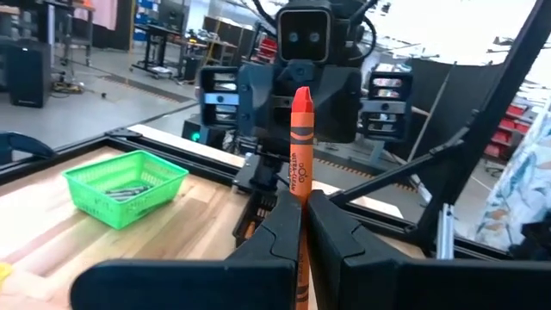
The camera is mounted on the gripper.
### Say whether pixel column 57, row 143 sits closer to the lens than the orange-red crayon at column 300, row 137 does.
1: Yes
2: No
2

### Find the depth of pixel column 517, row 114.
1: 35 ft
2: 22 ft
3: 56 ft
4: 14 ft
4

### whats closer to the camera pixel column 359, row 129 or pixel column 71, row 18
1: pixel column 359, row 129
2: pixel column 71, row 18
1

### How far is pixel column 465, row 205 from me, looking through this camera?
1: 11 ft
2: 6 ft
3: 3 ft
1

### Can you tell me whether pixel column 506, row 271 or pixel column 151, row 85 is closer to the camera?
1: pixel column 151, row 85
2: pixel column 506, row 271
2

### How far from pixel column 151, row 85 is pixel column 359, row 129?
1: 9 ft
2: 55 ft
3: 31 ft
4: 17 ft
4

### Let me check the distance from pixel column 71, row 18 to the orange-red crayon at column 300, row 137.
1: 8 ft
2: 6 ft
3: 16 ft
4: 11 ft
3

